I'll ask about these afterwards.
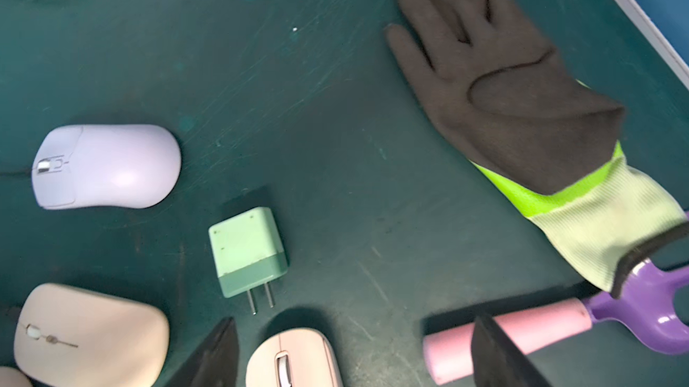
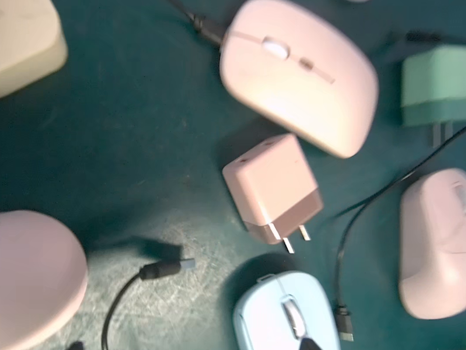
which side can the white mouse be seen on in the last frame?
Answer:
right
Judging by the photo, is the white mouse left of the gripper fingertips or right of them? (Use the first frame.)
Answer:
left
